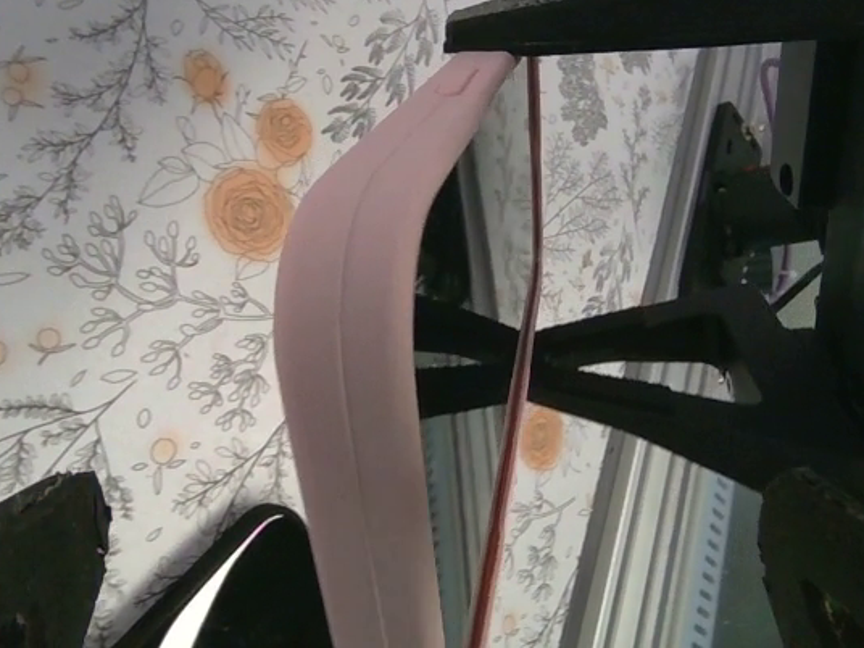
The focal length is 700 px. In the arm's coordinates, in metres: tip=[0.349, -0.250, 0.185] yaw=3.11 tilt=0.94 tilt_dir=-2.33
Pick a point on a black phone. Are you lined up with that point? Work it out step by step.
Black phone: pixel (245, 603)
Going straight down, the gripper lands at: (69, 454)
Gap right in the picture ≈ 0.061 m
Gap up in the picture ≈ -0.054 m
Picture right, in the arm's axes = (cos(yaw), sin(yaw)) = (cos(3.11), sin(3.11)) = (-1.000, 0.032)
Picture up, in the arm's axes = (-sin(yaw), cos(yaw)) = (-0.032, -1.000)
Move = gap right × picture right + gap up × picture up = 0.061 × (-1.000, 0.032) + (-0.054) × (-0.032, -1.000) = (-0.059, 0.056) m
Target = tip + move = (0.349, -0.250) + (-0.059, 0.056) = (0.290, -0.194) m
Distance to move = √((-0.059)² + 0.056²) = 0.081 m
Lined up (within 0.02 m)? 0.081 ≥ 0.02, so no
